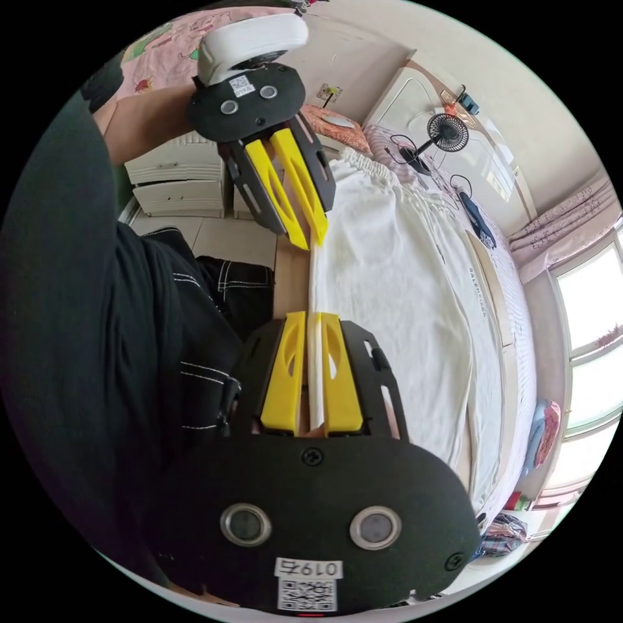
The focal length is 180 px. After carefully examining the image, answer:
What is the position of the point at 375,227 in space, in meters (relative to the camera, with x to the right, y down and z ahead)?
(0.122, -0.175, 0.329)

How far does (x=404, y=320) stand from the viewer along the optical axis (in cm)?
29.4

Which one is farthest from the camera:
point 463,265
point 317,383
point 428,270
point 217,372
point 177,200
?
point 177,200

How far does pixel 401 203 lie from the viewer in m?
0.38

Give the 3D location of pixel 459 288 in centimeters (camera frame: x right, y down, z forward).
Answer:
(41.2, -7.5, 41.7)

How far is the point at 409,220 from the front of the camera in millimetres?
375

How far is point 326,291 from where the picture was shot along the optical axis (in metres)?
0.26

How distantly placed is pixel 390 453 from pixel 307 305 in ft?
0.71

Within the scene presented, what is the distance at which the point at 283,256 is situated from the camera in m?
0.26

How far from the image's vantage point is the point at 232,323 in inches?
9.38

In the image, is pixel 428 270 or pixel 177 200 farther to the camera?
pixel 177 200

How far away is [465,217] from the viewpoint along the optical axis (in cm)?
77.9

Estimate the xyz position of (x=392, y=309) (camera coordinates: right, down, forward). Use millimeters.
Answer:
(132, -9, 292)

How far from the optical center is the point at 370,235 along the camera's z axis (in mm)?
319

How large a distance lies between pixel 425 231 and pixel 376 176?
19.0 centimetres

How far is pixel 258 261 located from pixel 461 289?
920mm

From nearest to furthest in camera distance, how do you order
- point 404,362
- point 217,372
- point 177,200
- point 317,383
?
point 217,372 → point 317,383 → point 404,362 → point 177,200

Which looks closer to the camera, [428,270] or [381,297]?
[381,297]

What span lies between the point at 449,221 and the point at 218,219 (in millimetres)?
1158

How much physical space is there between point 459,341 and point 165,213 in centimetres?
148.1

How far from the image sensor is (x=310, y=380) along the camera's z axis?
0.22 m

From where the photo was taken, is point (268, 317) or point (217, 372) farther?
point (268, 317)

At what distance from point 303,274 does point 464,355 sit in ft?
1.20
